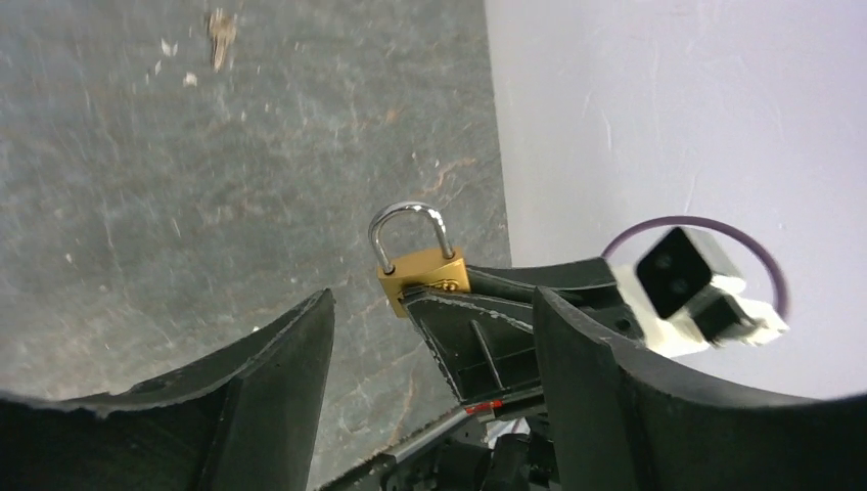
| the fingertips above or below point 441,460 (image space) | Above |
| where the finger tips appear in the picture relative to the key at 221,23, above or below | Below |
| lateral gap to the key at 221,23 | Left by 18cm |
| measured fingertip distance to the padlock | 4cm |
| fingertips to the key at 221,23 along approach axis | 29cm |
